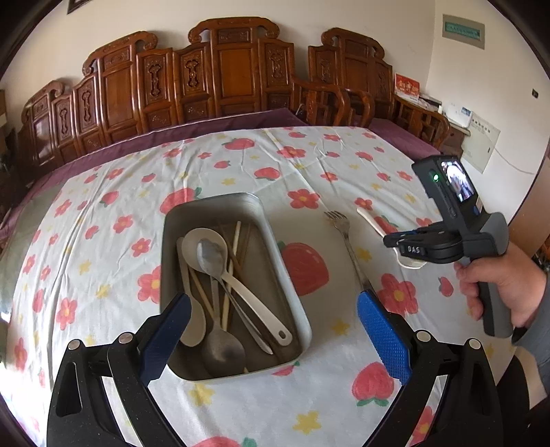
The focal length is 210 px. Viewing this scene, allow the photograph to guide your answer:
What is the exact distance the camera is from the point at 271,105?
107.8cm

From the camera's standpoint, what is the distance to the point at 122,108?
32.03 inches

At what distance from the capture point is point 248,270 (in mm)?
253

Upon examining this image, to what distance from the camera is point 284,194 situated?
1.173 feet

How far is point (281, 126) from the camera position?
0.90 m

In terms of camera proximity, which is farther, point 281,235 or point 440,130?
point 440,130

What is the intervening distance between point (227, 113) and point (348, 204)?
1.02 meters

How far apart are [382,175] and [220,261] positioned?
1.323ft

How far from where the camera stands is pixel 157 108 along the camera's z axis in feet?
2.93

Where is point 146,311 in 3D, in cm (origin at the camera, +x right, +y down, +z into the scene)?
(-15.1, 9.1, 20.4)

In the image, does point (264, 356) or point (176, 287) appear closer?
point (264, 356)

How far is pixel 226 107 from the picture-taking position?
1019mm

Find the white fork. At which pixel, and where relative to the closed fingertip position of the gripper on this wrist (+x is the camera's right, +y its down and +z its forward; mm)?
(371, 220), offset (157, -57, 186)

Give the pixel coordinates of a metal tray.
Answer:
[278, 263]

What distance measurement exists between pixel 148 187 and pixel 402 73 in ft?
6.20

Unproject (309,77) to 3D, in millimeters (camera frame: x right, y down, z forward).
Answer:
(216, -966, 1036)

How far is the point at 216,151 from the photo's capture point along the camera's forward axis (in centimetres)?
47.3

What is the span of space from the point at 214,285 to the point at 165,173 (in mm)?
314
